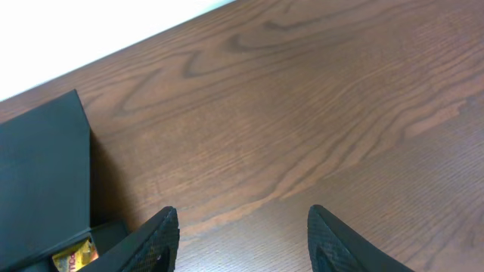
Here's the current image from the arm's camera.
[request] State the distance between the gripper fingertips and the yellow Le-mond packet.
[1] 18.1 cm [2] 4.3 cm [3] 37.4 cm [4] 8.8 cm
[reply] 3
